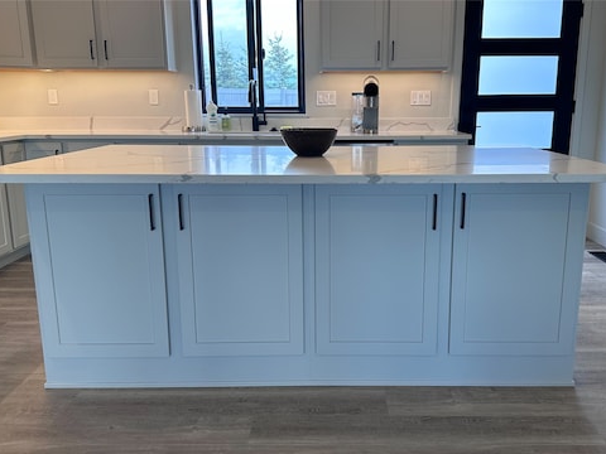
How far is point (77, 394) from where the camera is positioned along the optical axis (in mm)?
2187

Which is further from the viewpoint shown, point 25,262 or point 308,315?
point 25,262

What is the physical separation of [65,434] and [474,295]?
1.55 metres

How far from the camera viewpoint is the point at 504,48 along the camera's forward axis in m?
4.35

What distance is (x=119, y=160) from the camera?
2.18 m

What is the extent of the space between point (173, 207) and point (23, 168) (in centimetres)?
53

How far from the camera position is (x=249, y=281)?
211 cm

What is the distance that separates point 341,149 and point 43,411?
5.54ft

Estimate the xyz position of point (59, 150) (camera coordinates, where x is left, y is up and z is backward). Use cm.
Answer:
(181, 57, -416)

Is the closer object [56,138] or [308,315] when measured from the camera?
[308,315]

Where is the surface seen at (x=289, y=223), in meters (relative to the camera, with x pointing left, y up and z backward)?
(0.05, 0.01, -2.04)

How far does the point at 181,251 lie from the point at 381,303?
79cm

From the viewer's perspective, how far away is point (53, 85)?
466 centimetres

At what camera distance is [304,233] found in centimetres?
205

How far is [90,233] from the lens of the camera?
6.81 ft

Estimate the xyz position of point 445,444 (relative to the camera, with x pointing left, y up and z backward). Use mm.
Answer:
(-474, -727, -1796)

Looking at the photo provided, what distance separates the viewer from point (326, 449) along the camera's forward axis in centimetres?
179

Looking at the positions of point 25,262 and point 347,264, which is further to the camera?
point 25,262

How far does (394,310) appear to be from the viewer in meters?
2.11

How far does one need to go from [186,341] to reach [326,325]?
1.82 feet

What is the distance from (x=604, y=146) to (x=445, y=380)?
10.2 feet
